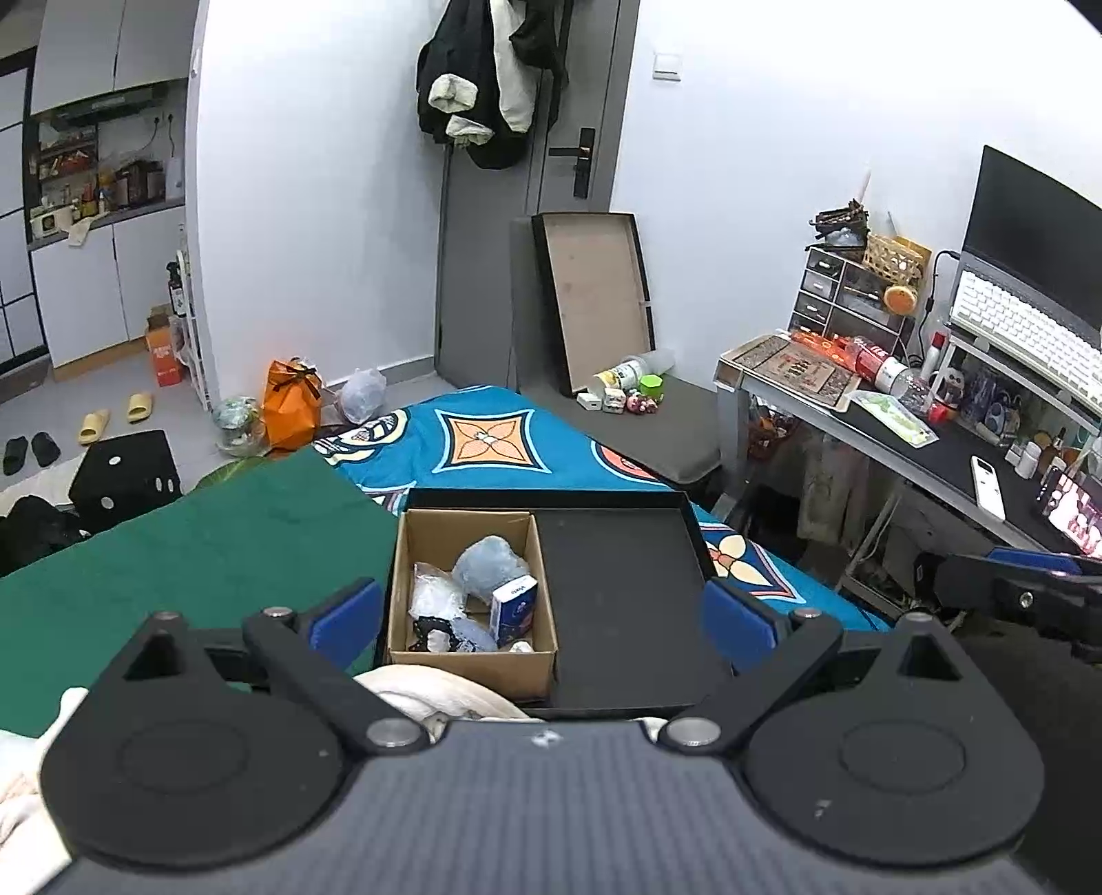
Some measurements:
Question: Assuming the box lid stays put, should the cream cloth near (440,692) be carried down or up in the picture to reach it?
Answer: up

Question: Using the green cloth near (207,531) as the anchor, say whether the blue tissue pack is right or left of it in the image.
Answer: right

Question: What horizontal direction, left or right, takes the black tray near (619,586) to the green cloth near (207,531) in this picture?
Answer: left

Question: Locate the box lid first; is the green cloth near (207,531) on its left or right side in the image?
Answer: left

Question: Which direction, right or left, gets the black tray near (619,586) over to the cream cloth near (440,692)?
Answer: left

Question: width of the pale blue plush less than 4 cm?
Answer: no

